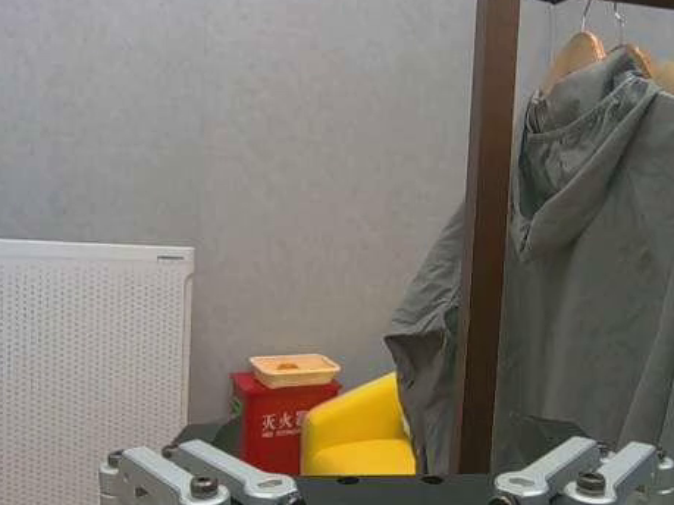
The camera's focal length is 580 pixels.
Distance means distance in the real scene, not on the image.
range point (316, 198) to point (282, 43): 0.55 meters
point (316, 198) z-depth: 2.17 meters
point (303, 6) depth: 2.11 meters
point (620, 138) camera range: 0.52 meters
